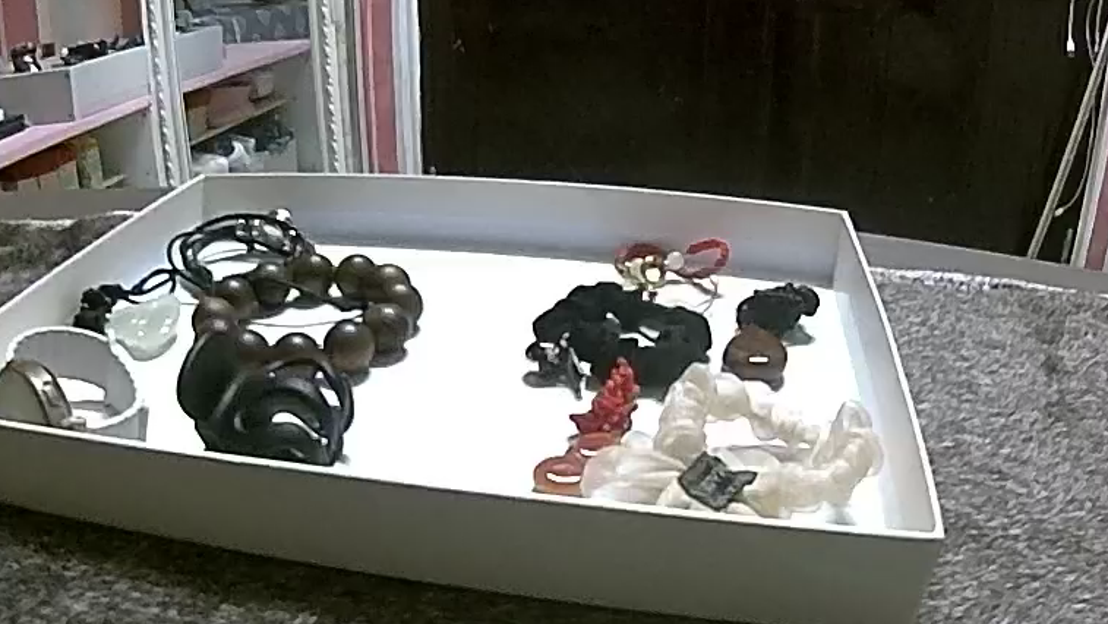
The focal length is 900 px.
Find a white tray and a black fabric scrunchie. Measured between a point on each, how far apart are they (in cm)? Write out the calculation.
White tray: at (458, 391), depth ≈ 31.8 cm
Black fabric scrunchie: at (605, 325), depth ≈ 32.7 cm
Difference in the image plane ≈ 5.8 cm
Depth difference = 32.7 − 31.8 = 0.9 cm
Distance = √(difference in the image plane² + depth difference²) = √(5.8² + 0.9²) = 5.9 cm
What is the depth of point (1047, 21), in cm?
150.0
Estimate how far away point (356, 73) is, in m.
1.58
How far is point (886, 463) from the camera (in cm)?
26.7
